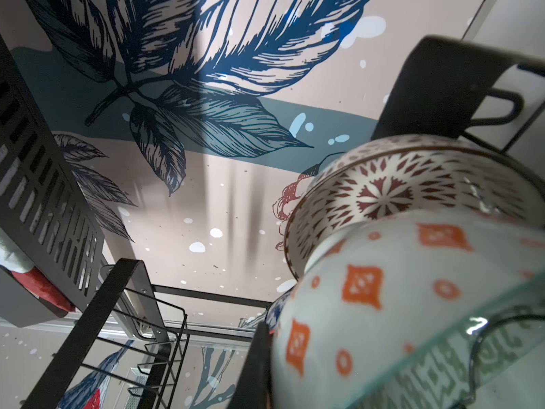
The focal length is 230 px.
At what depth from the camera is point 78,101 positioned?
0.274 meters

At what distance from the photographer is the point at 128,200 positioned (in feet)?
1.227

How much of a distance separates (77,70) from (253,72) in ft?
0.627

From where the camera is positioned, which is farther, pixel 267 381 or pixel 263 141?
pixel 263 141

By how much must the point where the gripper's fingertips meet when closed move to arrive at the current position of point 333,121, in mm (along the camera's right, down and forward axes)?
(68, -138, 164)

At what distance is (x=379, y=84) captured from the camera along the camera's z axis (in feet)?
0.749

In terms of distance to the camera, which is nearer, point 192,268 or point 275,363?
point 275,363

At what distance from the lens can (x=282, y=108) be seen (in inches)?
10.12

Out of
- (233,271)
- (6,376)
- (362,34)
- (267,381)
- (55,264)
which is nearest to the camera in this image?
(267,381)

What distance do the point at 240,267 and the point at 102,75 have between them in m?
0.357

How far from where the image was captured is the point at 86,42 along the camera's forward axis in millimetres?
232

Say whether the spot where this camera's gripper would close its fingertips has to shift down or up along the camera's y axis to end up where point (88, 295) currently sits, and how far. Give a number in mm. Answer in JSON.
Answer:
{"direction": "down", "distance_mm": 53}

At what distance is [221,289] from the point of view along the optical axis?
538mm

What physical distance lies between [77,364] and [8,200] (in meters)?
0.126

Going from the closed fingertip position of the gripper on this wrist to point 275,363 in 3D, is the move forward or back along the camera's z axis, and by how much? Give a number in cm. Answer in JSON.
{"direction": "back", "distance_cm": 2.6}

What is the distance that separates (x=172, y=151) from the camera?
12.11 inches

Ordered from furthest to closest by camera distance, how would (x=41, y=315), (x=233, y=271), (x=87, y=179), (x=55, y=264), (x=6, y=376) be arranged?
(x=6, y=376) > (x=233, y=271) > (x=87, y=179) > (x=41, y=315) > (x=55, y=264)

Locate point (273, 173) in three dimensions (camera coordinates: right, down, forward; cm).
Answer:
(0.2, -4.0, 31.6)

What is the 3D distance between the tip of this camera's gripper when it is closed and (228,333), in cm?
65.3

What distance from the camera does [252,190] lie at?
340mm

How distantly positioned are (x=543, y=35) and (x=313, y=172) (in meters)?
0.214

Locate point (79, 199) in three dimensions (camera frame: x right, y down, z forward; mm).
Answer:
(-240, -6, 292)

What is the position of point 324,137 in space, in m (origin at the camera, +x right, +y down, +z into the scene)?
(0.063, -0.076, 0.273)

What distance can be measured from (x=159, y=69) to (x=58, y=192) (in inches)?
6.39

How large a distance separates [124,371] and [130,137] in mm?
599

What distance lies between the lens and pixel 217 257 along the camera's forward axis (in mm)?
457

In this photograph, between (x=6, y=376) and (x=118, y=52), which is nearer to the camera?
(x=118, y=52)
